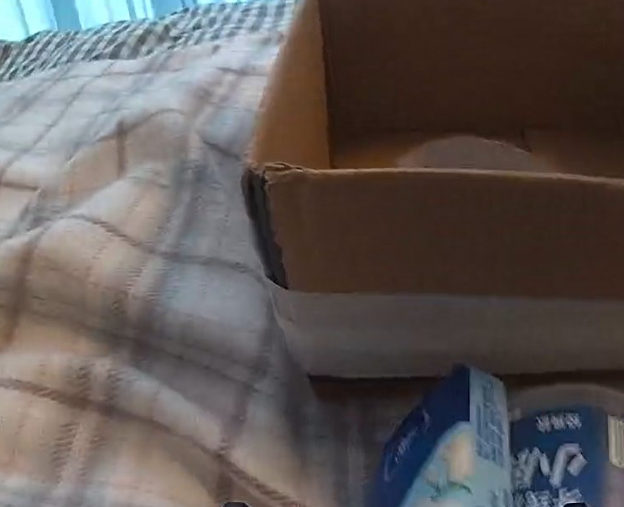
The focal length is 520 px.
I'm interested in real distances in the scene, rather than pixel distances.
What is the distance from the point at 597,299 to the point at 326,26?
0.672ft

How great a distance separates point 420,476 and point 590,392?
0.06m

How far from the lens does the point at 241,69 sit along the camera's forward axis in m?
0.34

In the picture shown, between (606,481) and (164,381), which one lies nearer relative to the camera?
(606,481)

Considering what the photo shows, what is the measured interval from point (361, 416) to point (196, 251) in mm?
94

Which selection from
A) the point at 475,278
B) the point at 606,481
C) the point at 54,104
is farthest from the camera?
the point at 54,104

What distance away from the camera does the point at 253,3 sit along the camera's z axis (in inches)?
21.38

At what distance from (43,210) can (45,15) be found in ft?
4.22

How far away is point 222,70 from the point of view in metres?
0.33

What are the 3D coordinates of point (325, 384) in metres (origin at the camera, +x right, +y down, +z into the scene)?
(0.005, 0.049, 0.190)

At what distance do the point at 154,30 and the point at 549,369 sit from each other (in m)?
0.52

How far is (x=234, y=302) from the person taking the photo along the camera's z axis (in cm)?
19.5

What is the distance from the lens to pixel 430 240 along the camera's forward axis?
131 millimetres

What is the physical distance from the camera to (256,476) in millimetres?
151

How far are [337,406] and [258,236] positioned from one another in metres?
0.08

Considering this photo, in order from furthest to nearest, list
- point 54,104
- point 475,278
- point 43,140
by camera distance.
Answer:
1. point 54,104
2. point 43,140
3. point 475,278

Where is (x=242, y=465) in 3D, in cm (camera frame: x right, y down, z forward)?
(-2.3, 6.5, 15.2)

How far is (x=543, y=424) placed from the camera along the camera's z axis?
5.03 inches

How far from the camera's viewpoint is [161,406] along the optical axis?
162 mm

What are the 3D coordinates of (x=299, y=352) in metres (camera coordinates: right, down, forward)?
(-0.004, 0.034, 0.175)

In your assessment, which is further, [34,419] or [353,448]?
[353,448]

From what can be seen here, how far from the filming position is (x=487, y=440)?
0.12m
